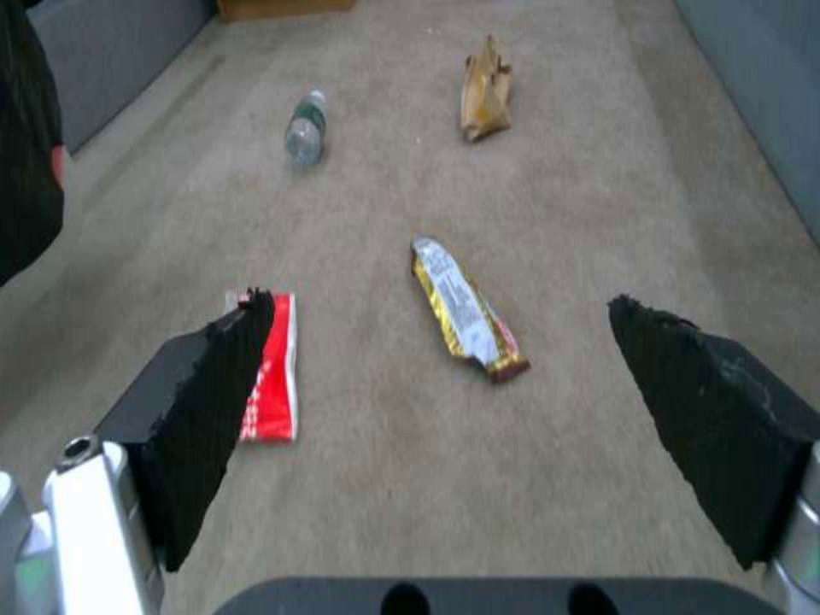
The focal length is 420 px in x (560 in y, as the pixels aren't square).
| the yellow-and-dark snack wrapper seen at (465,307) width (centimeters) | 5.2 |
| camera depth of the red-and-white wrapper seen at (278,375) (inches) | 17.5 |
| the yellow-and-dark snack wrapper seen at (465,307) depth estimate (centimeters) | 44.7 |
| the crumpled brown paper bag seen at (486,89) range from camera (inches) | 26.5 |
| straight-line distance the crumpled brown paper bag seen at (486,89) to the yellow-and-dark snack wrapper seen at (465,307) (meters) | 0.357 |
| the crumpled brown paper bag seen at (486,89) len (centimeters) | 16.5 |
